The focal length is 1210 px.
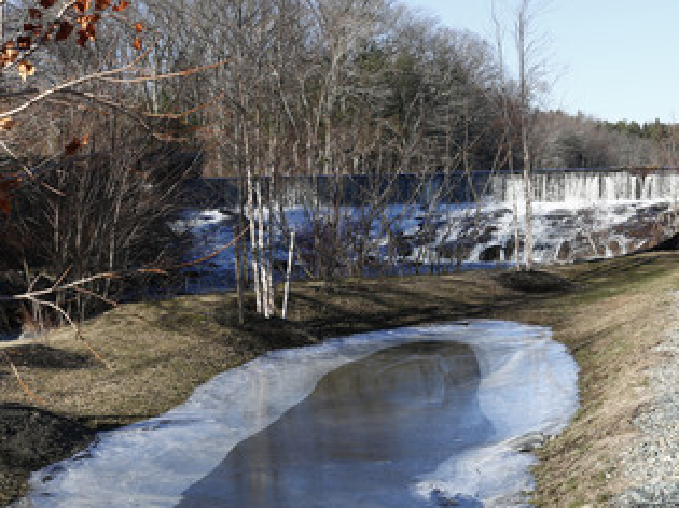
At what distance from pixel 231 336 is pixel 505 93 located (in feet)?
66.0

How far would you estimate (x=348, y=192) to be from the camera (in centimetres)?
3539

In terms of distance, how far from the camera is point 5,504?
10.8m

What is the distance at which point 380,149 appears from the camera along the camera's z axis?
33.4 m

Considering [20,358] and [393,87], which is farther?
[393,87]

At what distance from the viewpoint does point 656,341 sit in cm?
1572

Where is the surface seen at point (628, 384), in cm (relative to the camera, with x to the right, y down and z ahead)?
(319, 144, 1326)

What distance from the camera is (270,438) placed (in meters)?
13.8

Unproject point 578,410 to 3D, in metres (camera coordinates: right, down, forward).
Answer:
(2.73, 1.78, 13.72)

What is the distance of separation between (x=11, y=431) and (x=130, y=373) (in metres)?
3.91

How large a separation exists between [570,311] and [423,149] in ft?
53.5

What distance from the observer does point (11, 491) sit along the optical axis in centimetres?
1124

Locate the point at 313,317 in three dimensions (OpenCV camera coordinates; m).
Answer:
(-0.49, 1.21, 23.24)

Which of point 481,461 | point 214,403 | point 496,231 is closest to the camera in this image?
point 481,461

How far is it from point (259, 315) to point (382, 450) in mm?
8923

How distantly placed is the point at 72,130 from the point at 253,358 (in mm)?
4518

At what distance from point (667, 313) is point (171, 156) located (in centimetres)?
1153

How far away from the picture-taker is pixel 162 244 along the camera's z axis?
2865cm

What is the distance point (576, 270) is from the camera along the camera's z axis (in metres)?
33.5

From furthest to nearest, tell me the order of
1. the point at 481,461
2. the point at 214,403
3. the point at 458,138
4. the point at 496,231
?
1. the point at 458,138
2. the point at 496,231
3. the point at 214,403
4. the point at 481,461

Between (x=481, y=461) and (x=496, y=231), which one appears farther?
(x=496, y=231)

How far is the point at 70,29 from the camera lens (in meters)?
4.38

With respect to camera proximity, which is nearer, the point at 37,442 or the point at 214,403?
the point at 37,442
